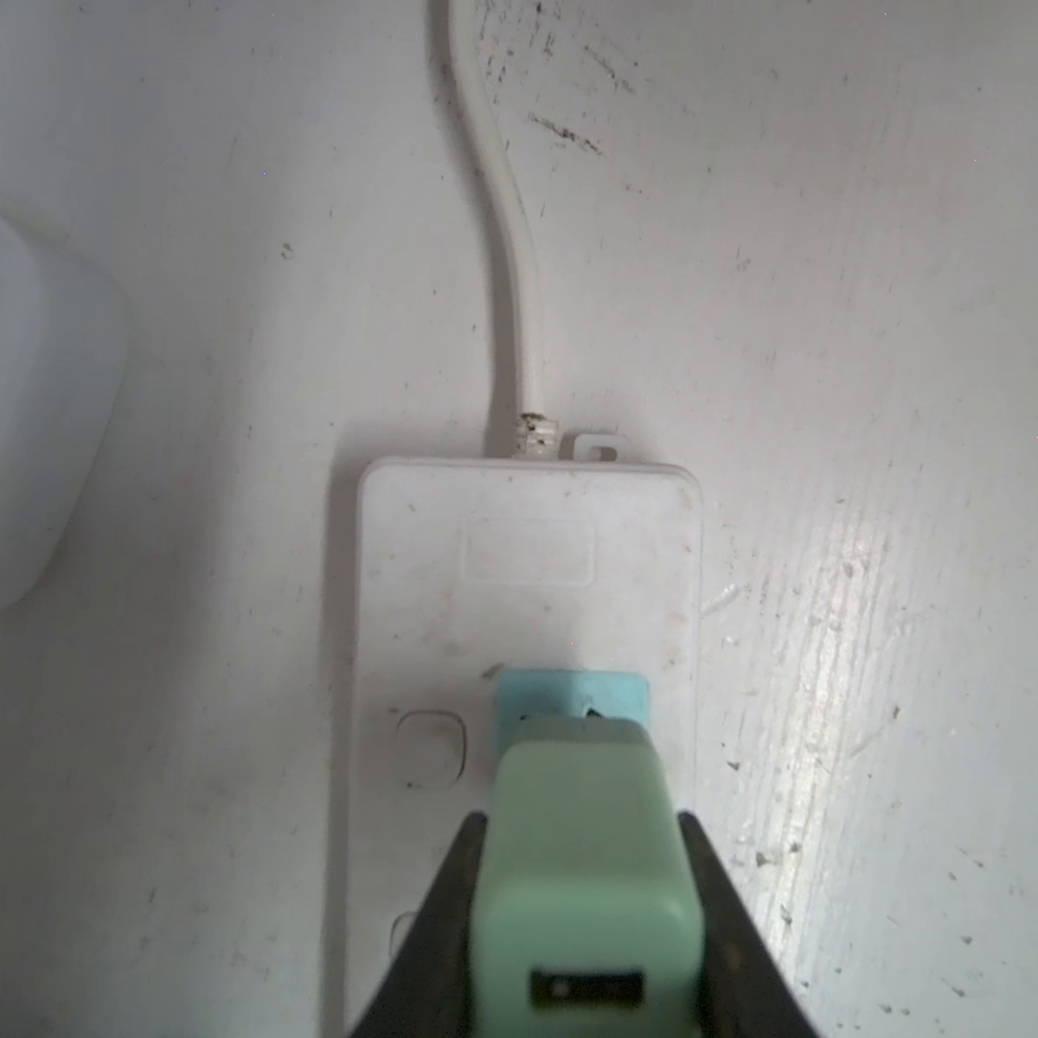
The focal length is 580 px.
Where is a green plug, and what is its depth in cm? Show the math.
Position in the image: (587, 898)
Edge pixels: (477, 877), (694, 877)
Size in pixels = 694 - 477 = 217 px
Real size ≈ 2.4 cm
Distance from the camera = focal length · real size / size in pixels = 580 · 2.4 / 217 = 6.4 cm
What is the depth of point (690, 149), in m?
0.161
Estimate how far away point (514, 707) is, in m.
0.130
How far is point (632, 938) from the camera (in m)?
0.060
